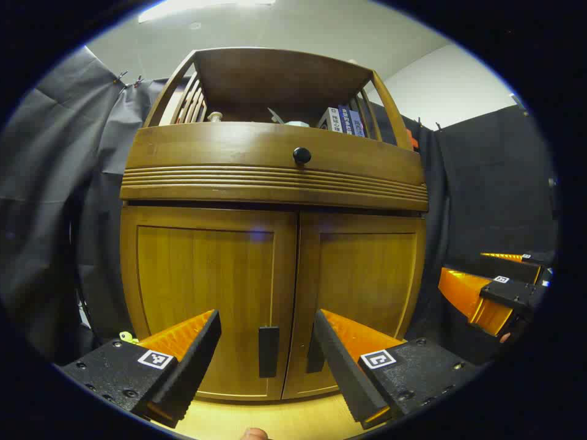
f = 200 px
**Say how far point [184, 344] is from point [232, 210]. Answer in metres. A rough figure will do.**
0.20 metres

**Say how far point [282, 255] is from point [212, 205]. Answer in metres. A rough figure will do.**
0.13 metres

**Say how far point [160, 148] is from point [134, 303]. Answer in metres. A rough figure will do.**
0.28 metres

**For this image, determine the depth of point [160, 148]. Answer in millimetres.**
232 millimetres

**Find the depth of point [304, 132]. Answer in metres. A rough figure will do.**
0.29 metres

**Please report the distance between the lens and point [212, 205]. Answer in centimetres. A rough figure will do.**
25 centimetres

